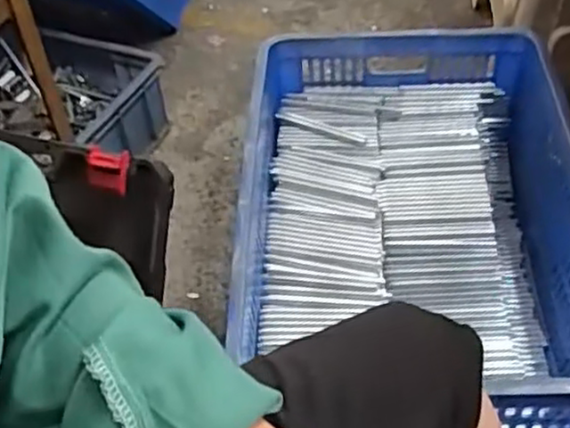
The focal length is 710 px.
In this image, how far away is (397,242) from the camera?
958 mm

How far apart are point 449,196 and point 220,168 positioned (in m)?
0.452

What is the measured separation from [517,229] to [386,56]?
0.343m

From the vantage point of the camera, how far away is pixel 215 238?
1.164 m

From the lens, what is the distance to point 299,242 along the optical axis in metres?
0.936

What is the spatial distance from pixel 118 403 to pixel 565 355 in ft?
2.389

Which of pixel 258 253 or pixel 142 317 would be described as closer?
pixel 142 317

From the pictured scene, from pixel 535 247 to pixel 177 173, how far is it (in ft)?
2.053

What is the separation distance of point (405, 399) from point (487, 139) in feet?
2.652

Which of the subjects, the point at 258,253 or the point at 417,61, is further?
the point at 417,61

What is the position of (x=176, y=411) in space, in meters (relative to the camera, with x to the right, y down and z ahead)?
(-0.045, 0.083, 0.300)

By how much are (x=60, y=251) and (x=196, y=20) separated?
1.413 m

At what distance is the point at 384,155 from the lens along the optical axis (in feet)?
3.518

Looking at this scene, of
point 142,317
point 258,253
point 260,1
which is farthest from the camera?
point 260,1

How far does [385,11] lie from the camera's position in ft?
5.513

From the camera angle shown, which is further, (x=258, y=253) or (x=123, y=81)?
(x=123, y=81)

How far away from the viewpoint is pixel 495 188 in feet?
3.812

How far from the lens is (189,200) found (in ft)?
4.039

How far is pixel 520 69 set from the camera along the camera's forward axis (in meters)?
1.120

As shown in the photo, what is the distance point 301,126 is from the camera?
1.101m

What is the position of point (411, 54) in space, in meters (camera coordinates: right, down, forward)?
(0.200, -0.252, 1.131)

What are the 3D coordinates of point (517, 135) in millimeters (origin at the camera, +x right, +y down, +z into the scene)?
(384, -129, 1168)

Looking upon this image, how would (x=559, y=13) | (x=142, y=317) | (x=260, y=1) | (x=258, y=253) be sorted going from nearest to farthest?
(x=142, y=317)
(x=258, y=253)
(x=559, y=13)
(x=260, y=1)
